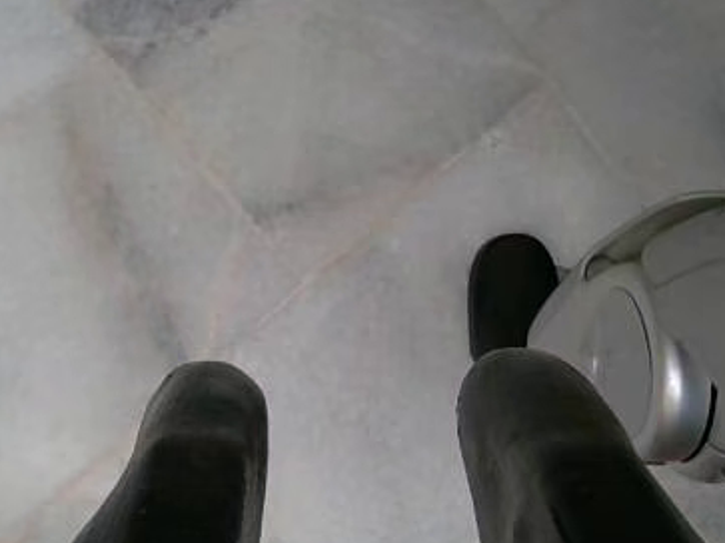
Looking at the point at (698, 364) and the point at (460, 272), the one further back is the point at (460, 272).
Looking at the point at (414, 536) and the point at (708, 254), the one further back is the point at (414, 536).
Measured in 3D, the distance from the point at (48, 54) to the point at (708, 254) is 56 centimetres.
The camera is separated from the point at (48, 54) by 65 centimetres.
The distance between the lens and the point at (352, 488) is 65 centimetres.
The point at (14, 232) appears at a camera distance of 65 centimetres.
